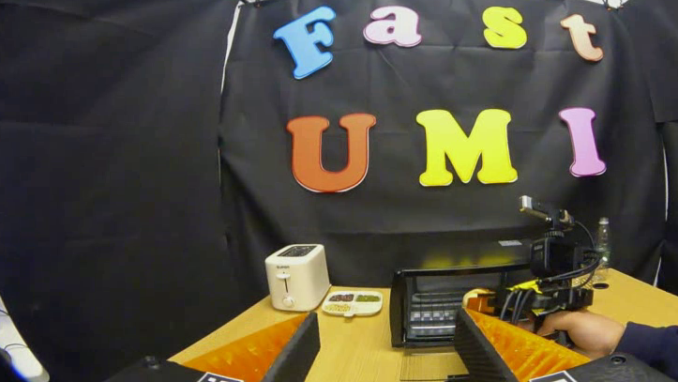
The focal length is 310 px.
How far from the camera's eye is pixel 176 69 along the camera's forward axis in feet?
2.643

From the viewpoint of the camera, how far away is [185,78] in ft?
2.757

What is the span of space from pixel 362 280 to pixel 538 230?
603 millimetres

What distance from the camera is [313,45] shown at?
39.95 inches

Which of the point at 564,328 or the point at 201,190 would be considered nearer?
the point at 564,328

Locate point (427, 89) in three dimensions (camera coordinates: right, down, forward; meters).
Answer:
(0.289, -0.392, 0.928)

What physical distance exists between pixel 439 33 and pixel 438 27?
33 millimetres

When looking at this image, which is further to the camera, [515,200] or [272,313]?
[515,200]

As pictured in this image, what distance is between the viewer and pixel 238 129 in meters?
1.007

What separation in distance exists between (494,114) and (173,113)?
41.10 inches

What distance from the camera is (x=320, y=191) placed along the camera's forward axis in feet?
3.195

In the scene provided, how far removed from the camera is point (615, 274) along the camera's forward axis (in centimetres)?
54.9

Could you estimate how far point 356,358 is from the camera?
17.84 inches

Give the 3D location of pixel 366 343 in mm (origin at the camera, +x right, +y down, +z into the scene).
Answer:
(40, 329, 504)

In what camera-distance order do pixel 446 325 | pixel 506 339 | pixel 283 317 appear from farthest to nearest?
1. pixel 283 317
2. pixel 446 325
3. pixel 506 339

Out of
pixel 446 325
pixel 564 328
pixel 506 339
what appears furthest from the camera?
pixel 446 325

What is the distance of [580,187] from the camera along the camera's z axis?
2.486 feet

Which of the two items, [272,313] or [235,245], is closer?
[272,313]

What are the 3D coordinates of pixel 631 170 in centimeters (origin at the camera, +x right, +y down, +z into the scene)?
(103.3, -8.1, 68.3)

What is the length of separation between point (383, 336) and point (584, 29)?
144.8 centimetres

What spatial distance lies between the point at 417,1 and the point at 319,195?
3.122ft

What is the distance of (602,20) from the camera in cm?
69.4

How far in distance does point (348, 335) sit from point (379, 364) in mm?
122
